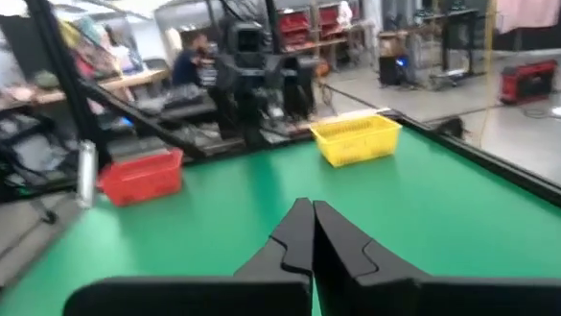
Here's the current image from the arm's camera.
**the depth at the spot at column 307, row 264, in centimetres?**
approx. 6.2 cm

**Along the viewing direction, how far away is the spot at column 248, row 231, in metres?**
approx. 0.493 m

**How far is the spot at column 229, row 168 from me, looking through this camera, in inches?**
approx. 28.7 in

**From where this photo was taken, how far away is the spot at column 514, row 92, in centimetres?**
approx. 283.0 cm

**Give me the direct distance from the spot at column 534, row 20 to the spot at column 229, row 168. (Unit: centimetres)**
approx. 395.2 cm

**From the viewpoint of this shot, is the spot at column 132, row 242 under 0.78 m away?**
yes

